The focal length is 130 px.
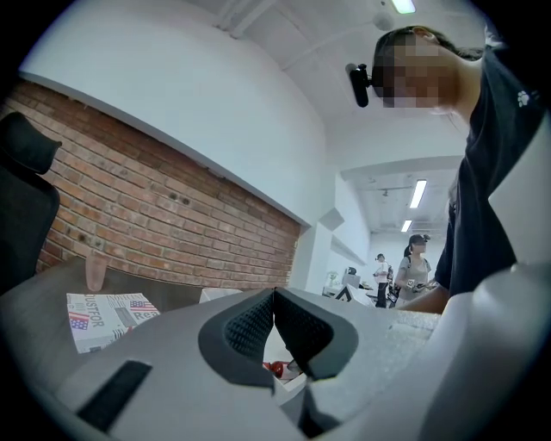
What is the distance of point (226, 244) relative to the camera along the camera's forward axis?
2.651 ft

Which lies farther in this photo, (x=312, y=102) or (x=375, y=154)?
(x=312, y=102)

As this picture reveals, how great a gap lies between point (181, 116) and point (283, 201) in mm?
850

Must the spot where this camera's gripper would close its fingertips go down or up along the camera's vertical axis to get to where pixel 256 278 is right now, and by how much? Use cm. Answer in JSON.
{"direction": "down", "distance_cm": 40.3}

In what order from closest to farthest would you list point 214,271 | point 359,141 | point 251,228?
1. point 214,271
2. point 251,228
3. point 359,141

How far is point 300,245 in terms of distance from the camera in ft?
4.322

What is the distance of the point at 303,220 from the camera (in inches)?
47.87

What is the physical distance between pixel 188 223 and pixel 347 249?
2664 mm

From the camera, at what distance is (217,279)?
2.450ft

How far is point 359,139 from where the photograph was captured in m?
1.322

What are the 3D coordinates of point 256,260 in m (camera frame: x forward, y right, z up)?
(0.975, -0.138, -0.311)

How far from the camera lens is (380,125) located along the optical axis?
3.738ft

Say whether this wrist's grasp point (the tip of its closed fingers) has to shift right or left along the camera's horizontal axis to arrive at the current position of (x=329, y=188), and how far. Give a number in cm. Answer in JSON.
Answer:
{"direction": "right", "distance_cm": 57.6}

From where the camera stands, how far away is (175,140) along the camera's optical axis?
481 millimetres

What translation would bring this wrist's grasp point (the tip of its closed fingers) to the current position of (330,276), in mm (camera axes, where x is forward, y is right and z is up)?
(1807, 888, -847)

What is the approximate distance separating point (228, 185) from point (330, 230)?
1.255m

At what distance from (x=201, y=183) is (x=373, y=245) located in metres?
5.952

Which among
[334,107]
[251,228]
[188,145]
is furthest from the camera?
[334,107]

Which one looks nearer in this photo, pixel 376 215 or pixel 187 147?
pixel 187 147

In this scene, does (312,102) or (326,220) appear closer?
(326,220)

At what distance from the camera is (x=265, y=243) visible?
104.5cm

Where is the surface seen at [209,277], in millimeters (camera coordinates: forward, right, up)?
(713, -400, -353)

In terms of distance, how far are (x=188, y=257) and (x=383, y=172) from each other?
77.26 inches

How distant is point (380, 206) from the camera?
131.28 inches

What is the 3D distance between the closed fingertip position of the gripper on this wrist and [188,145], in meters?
0.726

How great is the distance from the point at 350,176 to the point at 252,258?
1.481 metres

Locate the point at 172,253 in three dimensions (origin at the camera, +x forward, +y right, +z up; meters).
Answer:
(0.576, -0.543, -0.177)
